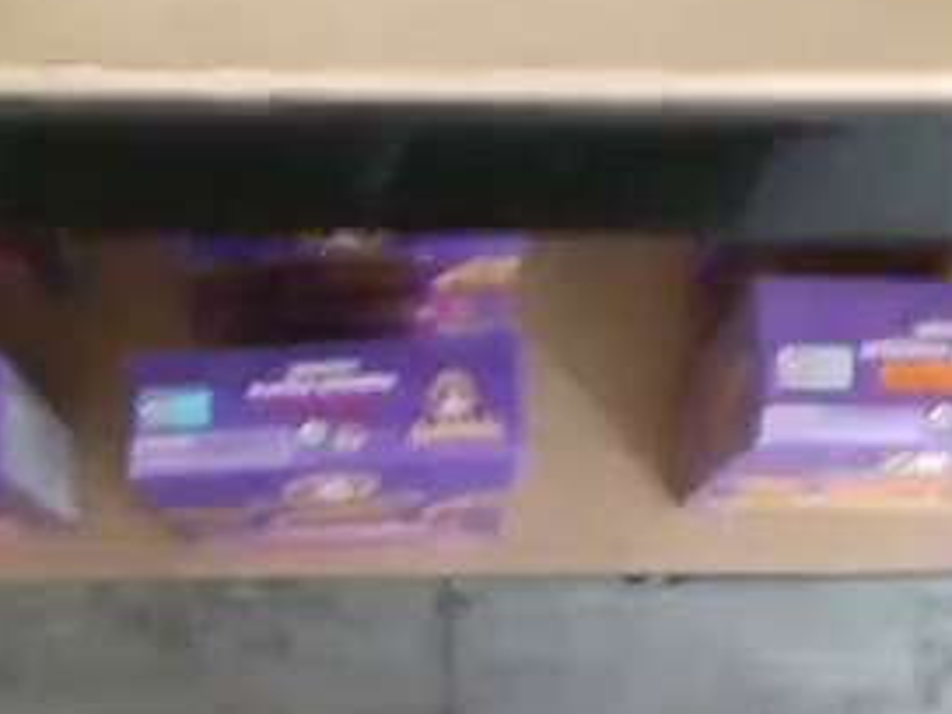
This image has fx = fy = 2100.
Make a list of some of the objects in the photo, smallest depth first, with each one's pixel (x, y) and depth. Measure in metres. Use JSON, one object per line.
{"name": "purple snack box", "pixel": [386, 439], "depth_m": 0.732}
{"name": "purple snack box", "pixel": [337, 285], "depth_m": 0.849}

